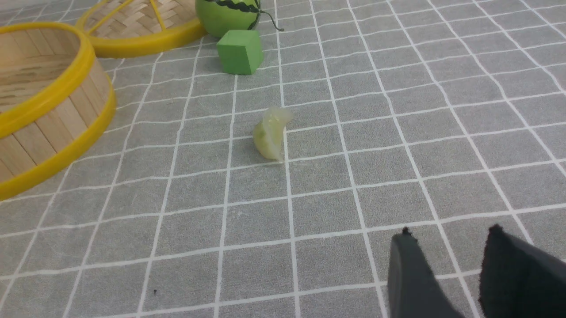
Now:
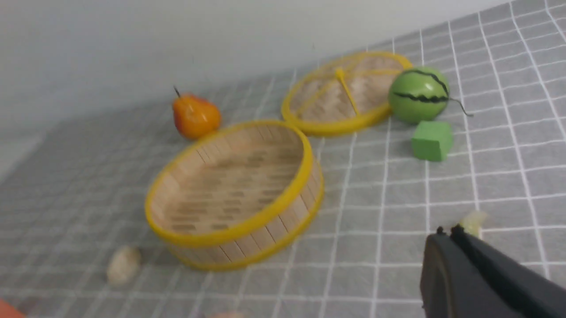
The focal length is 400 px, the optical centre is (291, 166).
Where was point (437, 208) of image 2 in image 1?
[243, 116]
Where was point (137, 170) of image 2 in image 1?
out of view
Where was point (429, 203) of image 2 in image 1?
[234, 112]
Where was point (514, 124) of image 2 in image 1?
[322, 41]
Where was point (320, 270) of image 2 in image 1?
[97, 191]
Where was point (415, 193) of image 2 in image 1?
[221, 104]
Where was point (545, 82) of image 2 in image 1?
[353, 8]
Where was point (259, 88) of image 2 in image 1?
[50, 13]
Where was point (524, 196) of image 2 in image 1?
[329, 99]
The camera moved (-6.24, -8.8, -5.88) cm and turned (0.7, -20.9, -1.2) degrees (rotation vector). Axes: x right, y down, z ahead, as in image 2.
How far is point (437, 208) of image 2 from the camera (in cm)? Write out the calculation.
In image 1: (243, 116)
Lens distortion: small
Corrected for the turn = (243, 116) rotated by (-0.7, 20.9, 1.2) degrees = (392, 120)
Shift in y = 120 - 208 = -88 px
Pixels from centre = 120 - 166 = -46 px
Depth = (focal length · move down - pixels from centre · move ahead) / shift = (400 · (-8.8) - (-46) · (-5.88)) / (-88) = (-3520 - 270.48) / (-88) = -3790.48 / (-88) = 43.1 cm
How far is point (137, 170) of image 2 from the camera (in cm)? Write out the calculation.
In image 1: out of view, so can't triangulate
Depth by eye ≈ 71.6 cm
